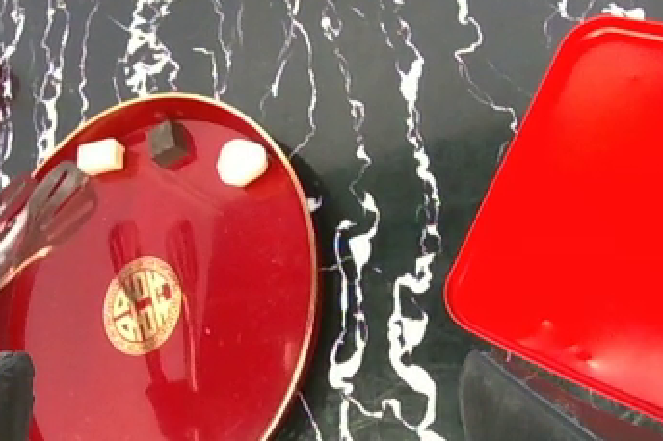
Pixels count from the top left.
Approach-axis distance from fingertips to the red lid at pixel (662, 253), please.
16.4 cm
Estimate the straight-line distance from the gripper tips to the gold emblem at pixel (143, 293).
39.8 cm
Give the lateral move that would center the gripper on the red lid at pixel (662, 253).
20.5 cm to the right
